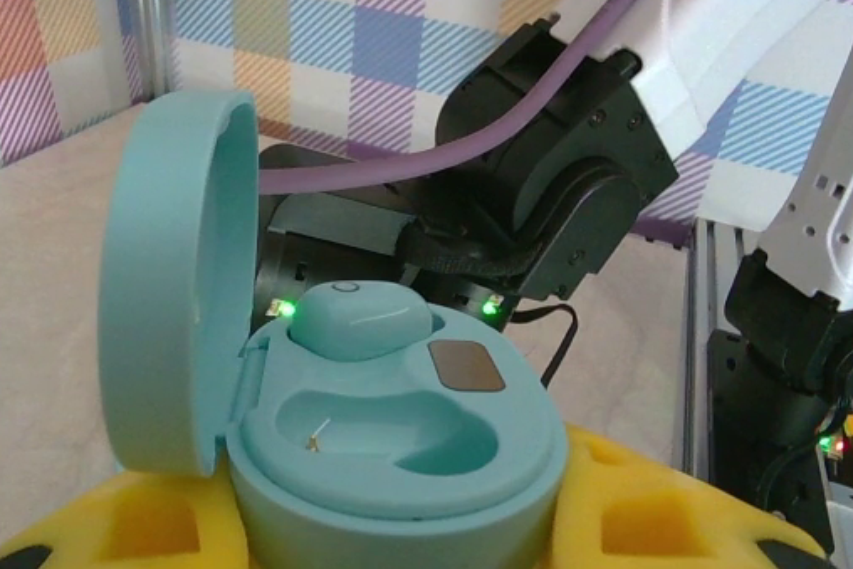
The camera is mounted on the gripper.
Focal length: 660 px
Input: Seen from the camera, which is farther off, the lid at (178, 245) or the earbud at (350, 321)?
Output: The earbud.
Input: How long is the earbud at (350, 321) physically?
Output: 0.020 m.
Input: Checking: how far is the light blue charging case at (392, 437) from my camera right now?
Output: 0.077 m.
